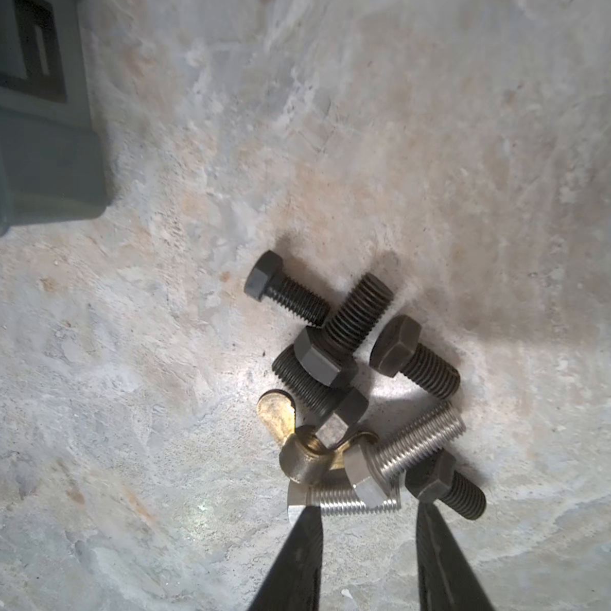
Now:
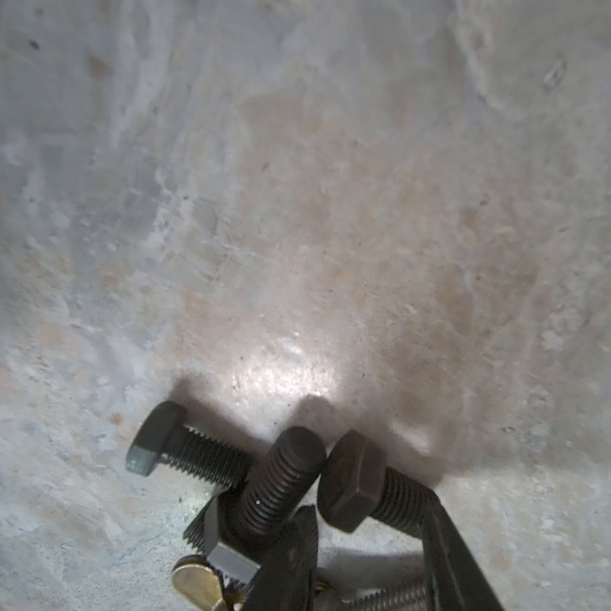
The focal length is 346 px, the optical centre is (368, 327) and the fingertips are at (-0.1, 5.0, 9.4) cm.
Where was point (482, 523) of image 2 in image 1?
[510, 366]
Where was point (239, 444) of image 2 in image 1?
[321, 294]
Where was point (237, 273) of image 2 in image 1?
[339, 145]
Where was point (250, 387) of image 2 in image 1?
[336, 243]
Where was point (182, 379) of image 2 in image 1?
[284, 237]
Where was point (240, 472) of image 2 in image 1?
[321, 314]
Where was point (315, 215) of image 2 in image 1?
[401, 99]
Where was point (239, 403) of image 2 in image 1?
[325, 258]
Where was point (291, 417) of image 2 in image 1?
[364, 269]
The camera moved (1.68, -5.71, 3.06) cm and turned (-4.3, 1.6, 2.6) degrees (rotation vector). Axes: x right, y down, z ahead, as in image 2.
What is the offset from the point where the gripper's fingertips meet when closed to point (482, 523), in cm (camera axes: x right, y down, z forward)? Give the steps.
Match in image 1: (510, 366)
Lens distortion: small
Corrected for the turn = (510, 366) rotated by (4.3, -1.6, -2.6) degrees = (499, 333)
Shift in y = 333 - 523 = -190 px
Pixels from centre = 333 - 327 = 6 px
Depth = (focal length * move down - pixels from centre * move ahead) / shift = (346 * (-5.71) - 6 * 3.06) / (-190) = (-1975.66 - 18.36) / (-190) = -1994.02 / (-190) = 10.5 cm
Right of the camera: about 3.5 cm
Down from the camera: about 5.6 cm
From the fingertips = (right, down, depth) - fingertips = (3.5, 5.6, 10.5) - (-0.1, 5.0, 9.4) = (3.6, 0.6, 1.1) cm
Would the fingertips close on that exact spot? maybe
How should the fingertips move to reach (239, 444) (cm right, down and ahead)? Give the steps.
Match in image 1: (321, 294)
Lens distortion: small
Corrected for the turn = (321, 294) rotated by (4.3, -1.6, -2.6) degrees = (309, 270)
Shift in y = 270 - 444 = -174 px
Pixels from centre = 270 - 327 = -57 px
Depth = (focal length * move down - pixels from centre * move ahead) / shift = (346 * (-5.71) - (-57) * 3.06) / (-174) = (-1975.66 - (-174.42)) / (-174) = -1801.24 / (-174) = 10.4 cm
Right of the camera: about -3.9 cm
Down from the camera: about 3.3 cm
From the fingertips = (right, down, depth) - fingertips = (-3.9, 3.3, 10.4) - (-0.1, 5.0, 9.4) = (-3.8, -1.7, 1.0) cm
Would the fingertips close on that exact spot? no
